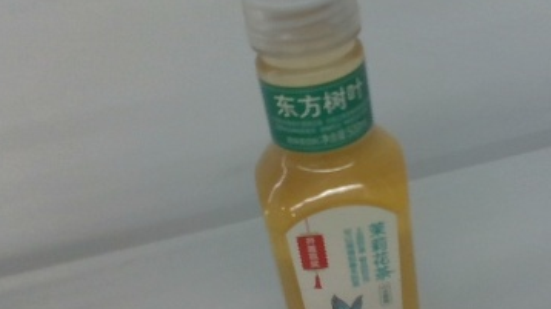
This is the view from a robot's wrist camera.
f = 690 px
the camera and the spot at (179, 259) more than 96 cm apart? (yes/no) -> no
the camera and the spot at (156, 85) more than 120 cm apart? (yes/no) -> no
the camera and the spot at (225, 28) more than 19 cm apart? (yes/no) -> yes
